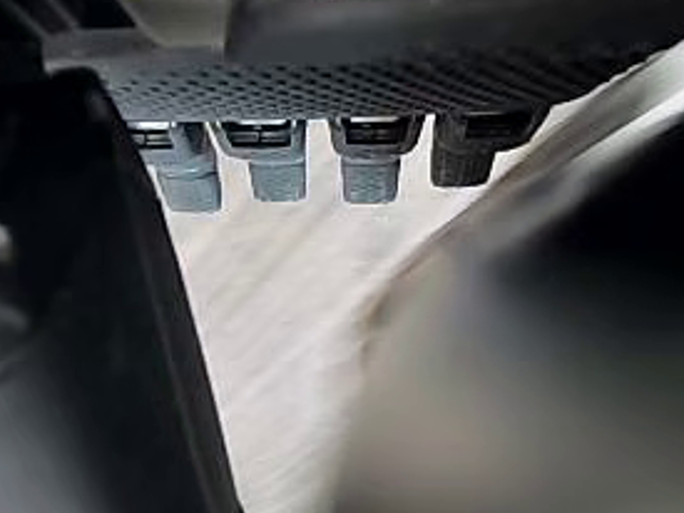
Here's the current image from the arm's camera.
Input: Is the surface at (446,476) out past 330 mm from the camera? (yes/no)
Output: No.
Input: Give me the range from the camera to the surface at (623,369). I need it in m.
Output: About 0.111 m from the camera.
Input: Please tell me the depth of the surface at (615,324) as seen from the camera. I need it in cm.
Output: That's 12.0 cm.
